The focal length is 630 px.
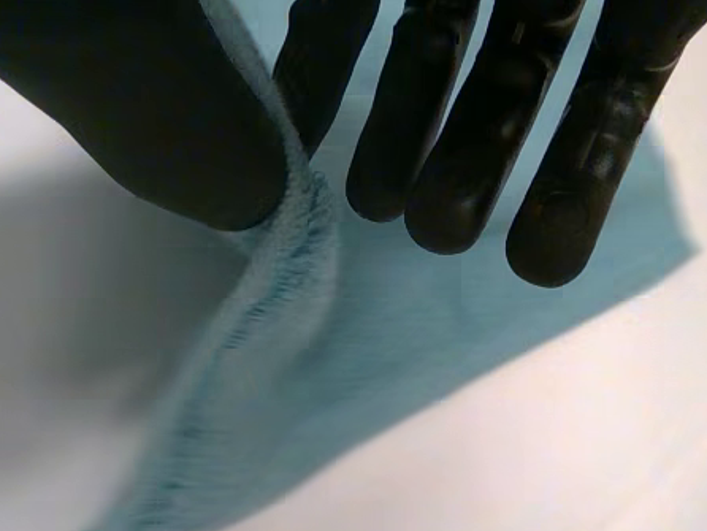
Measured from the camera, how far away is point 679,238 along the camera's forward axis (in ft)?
1.481

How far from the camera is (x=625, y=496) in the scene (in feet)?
1.224

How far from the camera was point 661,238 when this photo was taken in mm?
439

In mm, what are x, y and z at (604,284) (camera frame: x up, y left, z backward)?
(-12, -159, -395)

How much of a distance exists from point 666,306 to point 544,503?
179 millimetres

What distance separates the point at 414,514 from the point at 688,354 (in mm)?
263

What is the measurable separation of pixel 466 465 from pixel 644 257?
0.212 m

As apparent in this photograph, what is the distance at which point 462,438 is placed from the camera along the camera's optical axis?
0.306 m

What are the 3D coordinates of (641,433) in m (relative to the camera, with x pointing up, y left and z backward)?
(-0.106, -0.182, -0.392)

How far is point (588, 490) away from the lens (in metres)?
0.357

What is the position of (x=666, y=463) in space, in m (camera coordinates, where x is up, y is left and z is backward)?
(-0.128, -0.203, -0.401)

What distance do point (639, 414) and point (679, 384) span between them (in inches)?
2.03

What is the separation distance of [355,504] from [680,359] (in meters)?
0.280

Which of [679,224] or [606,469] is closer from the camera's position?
[606,469]

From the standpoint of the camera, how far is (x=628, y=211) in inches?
16.62

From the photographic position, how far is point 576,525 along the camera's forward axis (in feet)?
1.140

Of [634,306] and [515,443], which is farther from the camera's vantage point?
[634,306]

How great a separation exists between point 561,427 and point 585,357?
48 millimetres

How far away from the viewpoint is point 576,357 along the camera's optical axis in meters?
0.370

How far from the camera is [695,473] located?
1.360 ft
